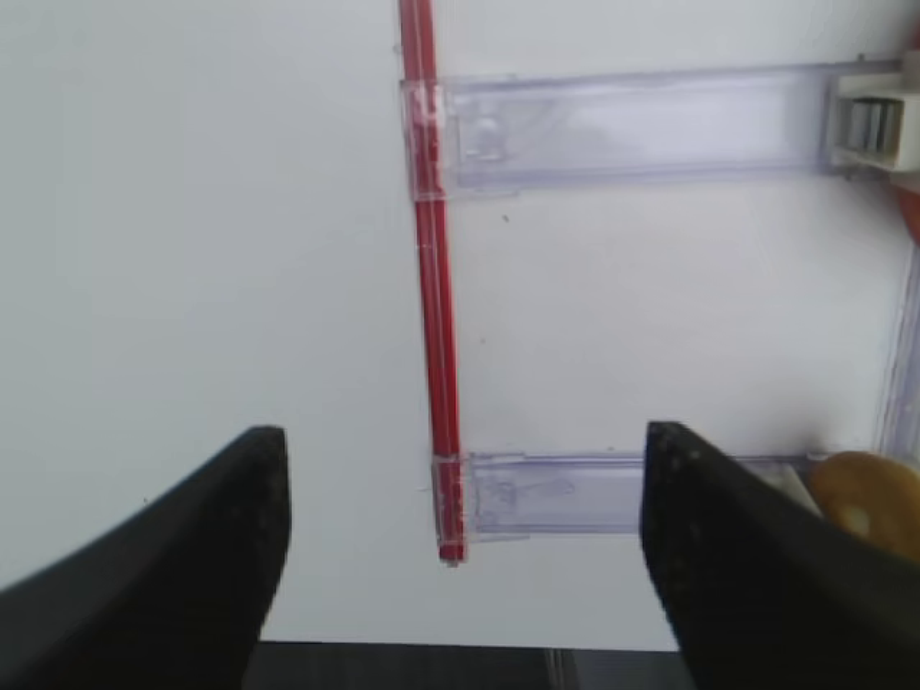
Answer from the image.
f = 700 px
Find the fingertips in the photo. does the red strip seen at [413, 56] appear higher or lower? higher
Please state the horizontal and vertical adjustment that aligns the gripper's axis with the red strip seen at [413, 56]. 1.5 cm to the left and 6.4 cm up
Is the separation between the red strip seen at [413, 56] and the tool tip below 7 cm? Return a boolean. false
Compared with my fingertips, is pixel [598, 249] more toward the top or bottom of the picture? top
